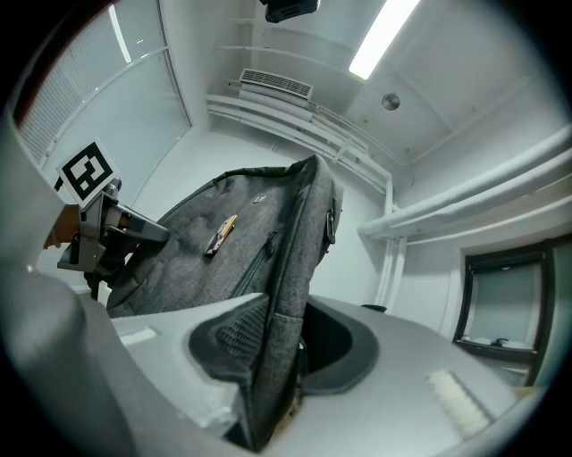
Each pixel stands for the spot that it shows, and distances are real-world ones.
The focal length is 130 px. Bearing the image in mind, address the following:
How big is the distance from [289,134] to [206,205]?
5.986 ft

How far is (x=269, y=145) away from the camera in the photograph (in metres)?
1.841

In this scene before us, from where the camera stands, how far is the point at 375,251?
182.7 centimetres

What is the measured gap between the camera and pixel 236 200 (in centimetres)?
19.9

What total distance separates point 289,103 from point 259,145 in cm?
72.5

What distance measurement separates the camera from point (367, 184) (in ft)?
6.828

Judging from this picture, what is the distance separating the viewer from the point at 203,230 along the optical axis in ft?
0.551

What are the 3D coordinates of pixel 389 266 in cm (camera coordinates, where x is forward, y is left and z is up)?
(139.0, -125.9, -48.8)

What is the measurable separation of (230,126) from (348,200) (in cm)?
222.2

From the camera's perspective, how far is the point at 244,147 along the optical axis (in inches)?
69.01

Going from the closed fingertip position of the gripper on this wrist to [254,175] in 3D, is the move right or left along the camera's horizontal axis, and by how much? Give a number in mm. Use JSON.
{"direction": "left", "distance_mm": 53}

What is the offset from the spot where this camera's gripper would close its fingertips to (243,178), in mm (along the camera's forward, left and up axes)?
(131, 74, 144)

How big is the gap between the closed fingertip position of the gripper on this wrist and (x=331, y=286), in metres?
1.716

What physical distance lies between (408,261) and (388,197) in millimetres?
827

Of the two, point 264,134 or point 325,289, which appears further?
point 264,134

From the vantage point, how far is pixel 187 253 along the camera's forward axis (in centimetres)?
14.9

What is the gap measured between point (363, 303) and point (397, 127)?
8.441 ft

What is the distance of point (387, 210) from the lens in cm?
138.7

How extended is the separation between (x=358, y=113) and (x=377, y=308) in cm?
230.6

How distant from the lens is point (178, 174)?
57.93 inches

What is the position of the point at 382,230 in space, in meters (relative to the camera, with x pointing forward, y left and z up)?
(1.520, -1.236, -0.050)

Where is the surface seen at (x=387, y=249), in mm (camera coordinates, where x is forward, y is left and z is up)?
(1512, -1315, -296)

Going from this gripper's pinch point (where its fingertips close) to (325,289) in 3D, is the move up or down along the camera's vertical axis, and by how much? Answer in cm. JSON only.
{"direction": "down", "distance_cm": 72.5}

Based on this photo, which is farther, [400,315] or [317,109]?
[317,109]

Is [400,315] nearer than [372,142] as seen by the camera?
Yes

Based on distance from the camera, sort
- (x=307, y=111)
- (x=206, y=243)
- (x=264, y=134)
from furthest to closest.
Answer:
1. (x=264, y=134)
2. (x=307, y=111)
3. (x=206, y=243)

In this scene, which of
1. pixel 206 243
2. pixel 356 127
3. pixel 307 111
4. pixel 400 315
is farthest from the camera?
pixel 356 127
